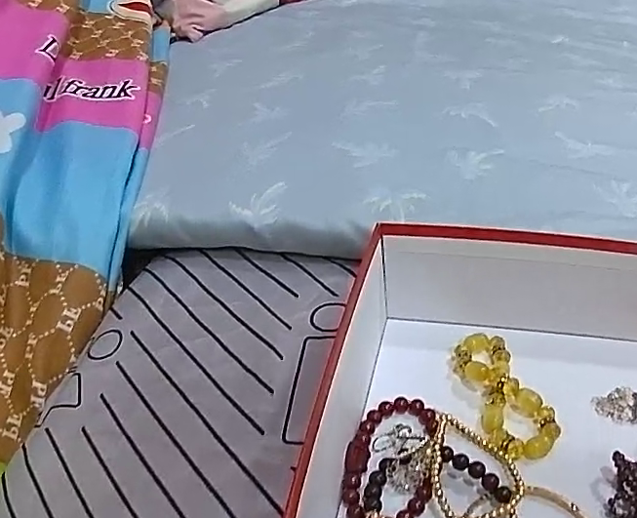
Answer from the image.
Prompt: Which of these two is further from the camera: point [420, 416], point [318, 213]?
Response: The more distant is point [318, 213].

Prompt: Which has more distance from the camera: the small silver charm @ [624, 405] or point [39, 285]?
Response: Point [39, 285] lies farther out.

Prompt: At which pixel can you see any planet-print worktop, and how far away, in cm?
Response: I can't find the planet-print worktop in this picture.

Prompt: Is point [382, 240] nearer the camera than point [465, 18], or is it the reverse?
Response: Should be point [382, 240].

